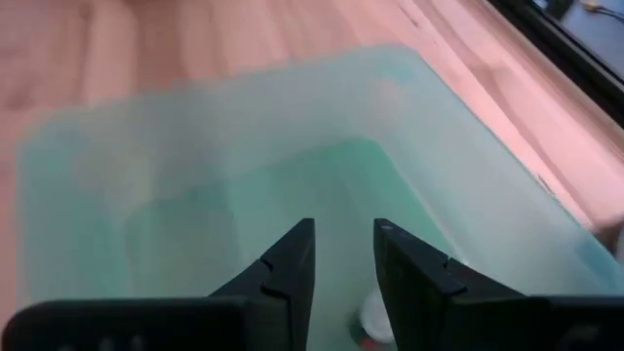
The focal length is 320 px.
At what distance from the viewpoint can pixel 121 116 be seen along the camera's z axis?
0.213 meters

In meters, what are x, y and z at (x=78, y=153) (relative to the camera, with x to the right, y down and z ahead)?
(-0.147, -0.014, 0.193)

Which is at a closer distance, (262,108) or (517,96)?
(262,108)

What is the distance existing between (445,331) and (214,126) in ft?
0.641

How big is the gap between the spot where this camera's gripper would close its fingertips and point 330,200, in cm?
8.6

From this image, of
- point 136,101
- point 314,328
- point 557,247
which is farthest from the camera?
point 136,101

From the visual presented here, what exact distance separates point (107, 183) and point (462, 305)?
0.198m

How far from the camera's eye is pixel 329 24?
11.85 inches

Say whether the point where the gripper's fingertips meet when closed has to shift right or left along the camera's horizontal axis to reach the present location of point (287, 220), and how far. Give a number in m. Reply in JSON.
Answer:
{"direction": "left", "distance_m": 0.028}

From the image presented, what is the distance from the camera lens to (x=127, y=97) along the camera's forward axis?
0.223 metres

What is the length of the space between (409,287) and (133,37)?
0.291 m

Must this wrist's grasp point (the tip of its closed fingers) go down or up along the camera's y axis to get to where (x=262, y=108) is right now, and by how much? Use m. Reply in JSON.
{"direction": "up", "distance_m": 0.068}

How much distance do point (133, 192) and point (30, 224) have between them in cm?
5.1

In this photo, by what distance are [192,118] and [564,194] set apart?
0.864 feet

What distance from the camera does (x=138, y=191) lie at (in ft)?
0.602

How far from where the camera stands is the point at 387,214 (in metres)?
0.194

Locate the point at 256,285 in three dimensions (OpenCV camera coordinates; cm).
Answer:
(-1.2, 2.1, 6.2)

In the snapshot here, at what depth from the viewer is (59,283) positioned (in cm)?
15.2

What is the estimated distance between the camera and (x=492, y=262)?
183 millimetres

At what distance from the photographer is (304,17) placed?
304 mm

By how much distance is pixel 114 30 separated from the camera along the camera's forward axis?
262 millimetres

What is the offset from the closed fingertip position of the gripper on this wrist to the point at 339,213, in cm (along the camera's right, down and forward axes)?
(0.3, 0.3, 8.1)

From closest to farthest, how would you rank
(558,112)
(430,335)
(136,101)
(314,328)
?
(430,335)
(314,328)
(136,101)
(558,112)

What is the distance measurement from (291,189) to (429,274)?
0.136 metres

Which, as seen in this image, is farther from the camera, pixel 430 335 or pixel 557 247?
pixel 557 247

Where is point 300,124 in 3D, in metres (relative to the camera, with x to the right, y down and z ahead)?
(-0.012, -0.038, 0.227)

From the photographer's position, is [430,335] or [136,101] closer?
[430,335]
